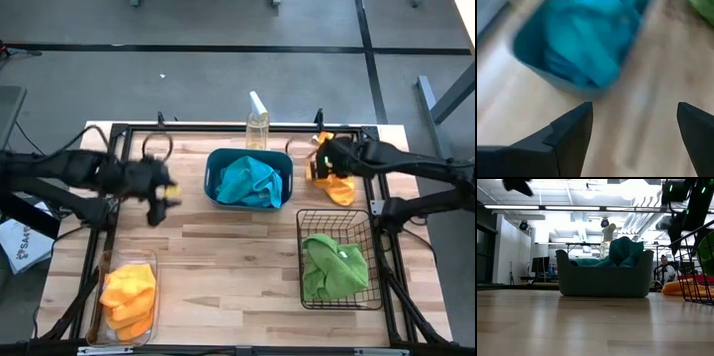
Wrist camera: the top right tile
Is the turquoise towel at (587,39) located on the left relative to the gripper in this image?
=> yes
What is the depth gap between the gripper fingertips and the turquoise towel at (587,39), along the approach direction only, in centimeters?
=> 22.2 centimeters along the approach axis.
